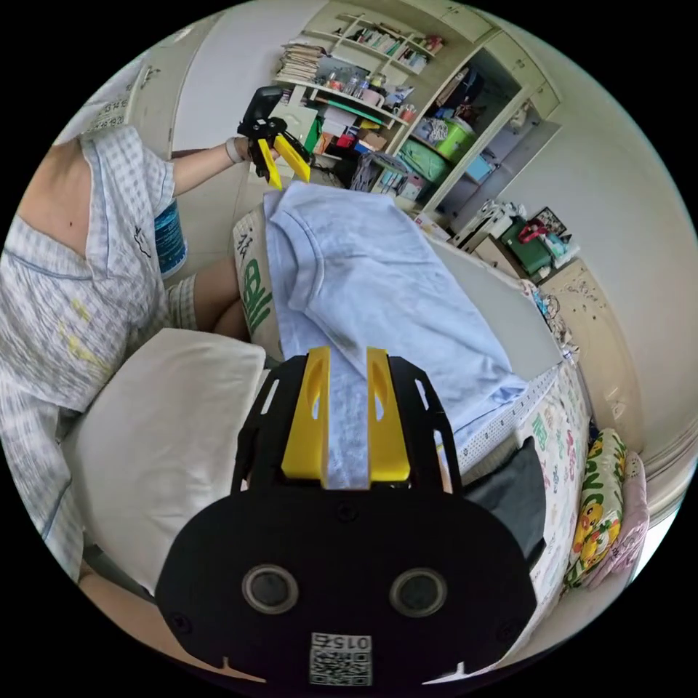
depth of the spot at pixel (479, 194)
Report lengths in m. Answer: ~2.36 meters
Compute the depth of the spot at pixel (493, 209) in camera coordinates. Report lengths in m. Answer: ~1.83 meters
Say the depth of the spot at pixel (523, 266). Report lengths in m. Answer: ~1.89 meters
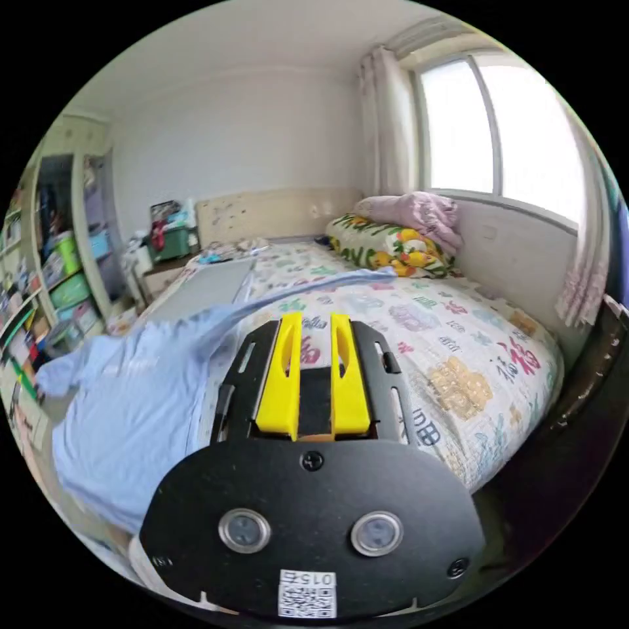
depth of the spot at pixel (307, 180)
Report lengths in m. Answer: ~2.53 meters
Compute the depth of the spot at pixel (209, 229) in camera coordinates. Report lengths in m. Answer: ~2.42 meters
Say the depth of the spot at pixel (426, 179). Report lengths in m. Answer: ~1.82 meters
